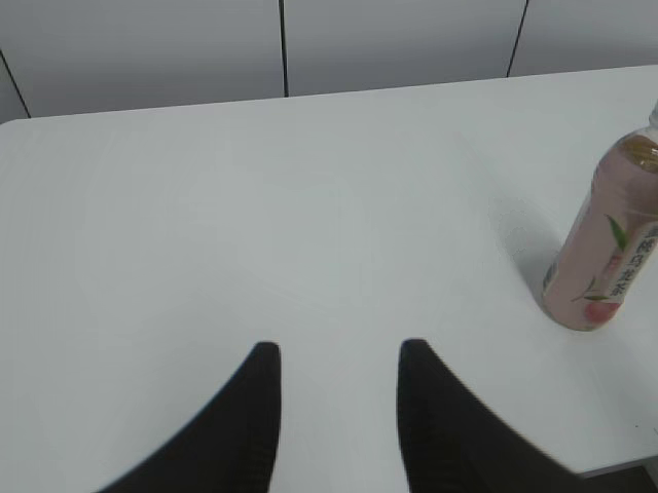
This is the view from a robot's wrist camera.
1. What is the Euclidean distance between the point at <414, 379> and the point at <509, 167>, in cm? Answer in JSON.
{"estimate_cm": 55.6}
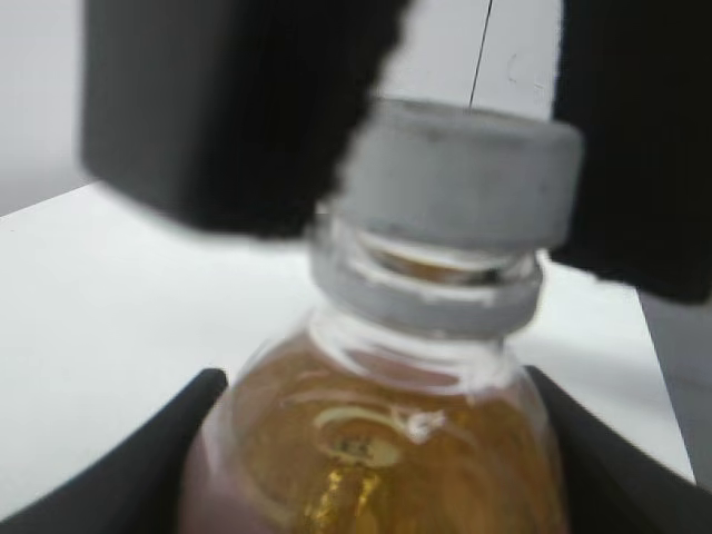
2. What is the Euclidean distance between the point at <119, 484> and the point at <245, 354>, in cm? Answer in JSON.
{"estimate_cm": 29.3}
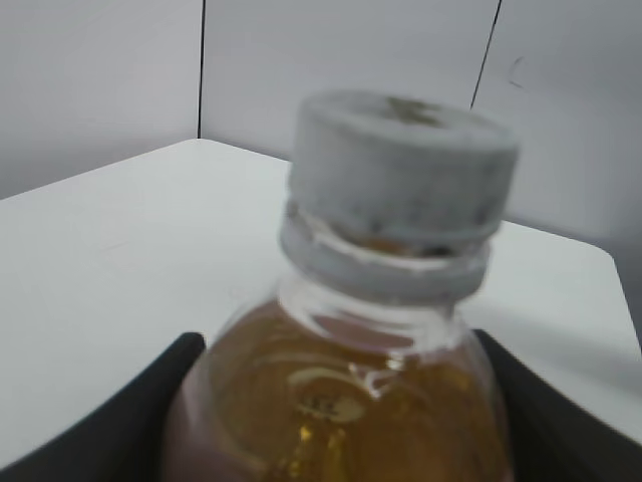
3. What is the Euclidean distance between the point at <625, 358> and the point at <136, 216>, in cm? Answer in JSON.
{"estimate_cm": 44.3}
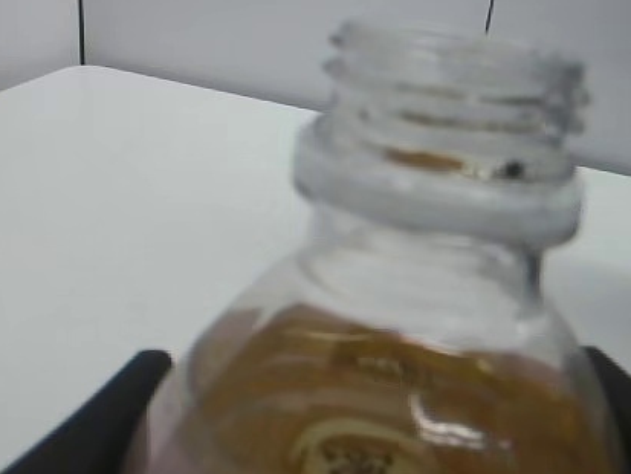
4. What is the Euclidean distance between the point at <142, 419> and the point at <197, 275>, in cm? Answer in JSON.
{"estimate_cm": 31.6}
